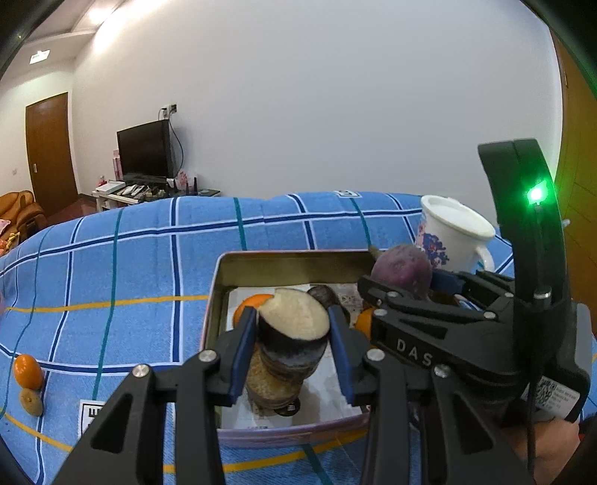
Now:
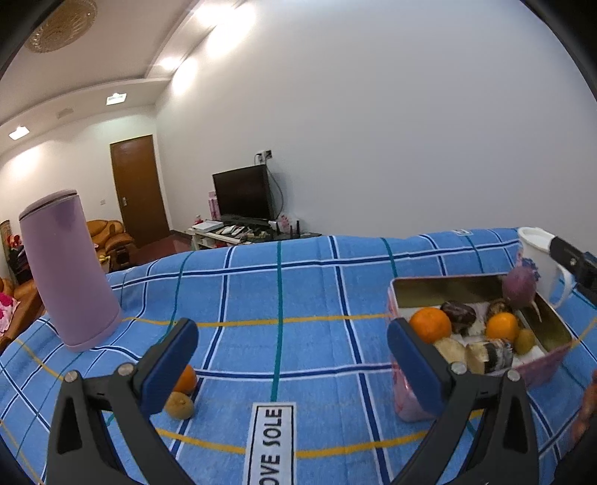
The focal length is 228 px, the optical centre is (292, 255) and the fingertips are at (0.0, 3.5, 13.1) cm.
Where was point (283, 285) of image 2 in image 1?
[117, 260]
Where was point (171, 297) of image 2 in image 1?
[33, 280]
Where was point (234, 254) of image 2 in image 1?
[81, 226]
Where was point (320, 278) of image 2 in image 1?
[154, 250]
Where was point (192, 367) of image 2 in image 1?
[37, 359]
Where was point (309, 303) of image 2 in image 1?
[141, 281]
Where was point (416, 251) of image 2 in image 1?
[275, 214]
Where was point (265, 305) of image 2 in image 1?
[100, 284]
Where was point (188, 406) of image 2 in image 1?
[36, 403]
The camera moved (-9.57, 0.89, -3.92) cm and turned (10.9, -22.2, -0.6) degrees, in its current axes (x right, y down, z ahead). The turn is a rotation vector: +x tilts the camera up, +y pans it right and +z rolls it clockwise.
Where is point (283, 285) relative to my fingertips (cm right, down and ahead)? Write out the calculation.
Same point in image 1: (117, 260)
Lens distortion: too large to triangulate
Depth: about 29.8 cm
Right of the camera = (x - centre x) * depth / focal length = (283 - 292) * 29.8 / 228 = -1.2 cm
Down from the camera = (y - centre y) * depth / focal length = (285 - 255) * 29.8 / 228 = 3.9 cm
Offset = (right, down, depth) - fingertips = (-1.2, 3.9, 29.8) - (0.0, 3.5, 13.1) = (-1.2, 0.4, 16.7) cm
Would closing now pinch that exact spot? no
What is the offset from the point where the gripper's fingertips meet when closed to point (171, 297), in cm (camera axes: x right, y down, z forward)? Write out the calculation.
Same point in image 1: (33, 280)
Lens distortion: significant, but it mostly cancels in the depth
With the camera's turn undone = (33, 280) rotated by (-10.9, 22.2, 0.6) degrees = (174, 311)
Shift in y = 311 - 297 = 14 px
Pixels from centre = 311 - 255 = 56 px
Depth = (focal length * move down - pixels from centre * move ahead) / shift = (228 * 0.89 - 56 * (-3.92)) / 14 = (202.92 - (-219.52)) / 14 = 422.44 / 14 = 30.2 cm
Right of the camera: about -17.9 cm
Down from the camera: about 6.3 cm
Offset = (right, down, depth) - fingertips = (-17.9, 6.3, 30.2) - (0.0, 3.5, 13.1) = (-17.9, 2.8, 17.1) cm
Would closing now pinch that exact spot? no
